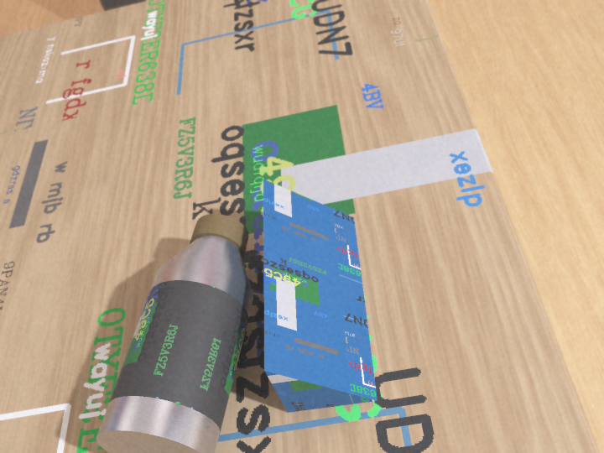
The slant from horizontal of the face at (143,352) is 15°.
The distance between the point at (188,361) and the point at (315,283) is 3.1 in.
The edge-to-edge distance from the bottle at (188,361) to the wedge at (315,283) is 0.4 in.
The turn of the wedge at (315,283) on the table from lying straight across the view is 87°.
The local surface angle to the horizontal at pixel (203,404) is 61°.
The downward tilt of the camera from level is 49°.
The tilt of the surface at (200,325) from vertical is 56°.
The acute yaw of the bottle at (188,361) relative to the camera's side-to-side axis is 80°.
